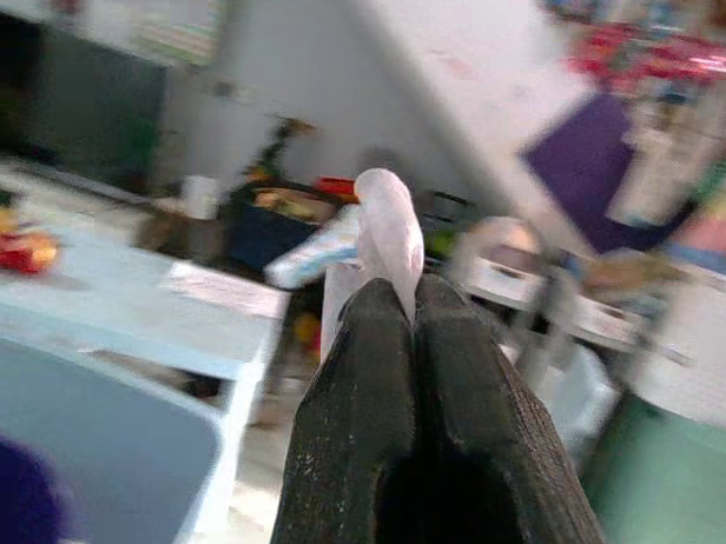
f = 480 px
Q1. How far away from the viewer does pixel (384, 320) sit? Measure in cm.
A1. ~7.1 centimeters

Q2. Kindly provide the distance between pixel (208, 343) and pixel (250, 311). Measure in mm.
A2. ~223 millimeters

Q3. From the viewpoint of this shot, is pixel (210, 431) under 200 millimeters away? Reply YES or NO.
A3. NO

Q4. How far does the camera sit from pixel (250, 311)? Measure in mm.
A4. ~1238 millimeters

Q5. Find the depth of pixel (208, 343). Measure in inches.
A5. ~40.3 inches

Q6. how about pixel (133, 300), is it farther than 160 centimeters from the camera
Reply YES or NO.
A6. NO

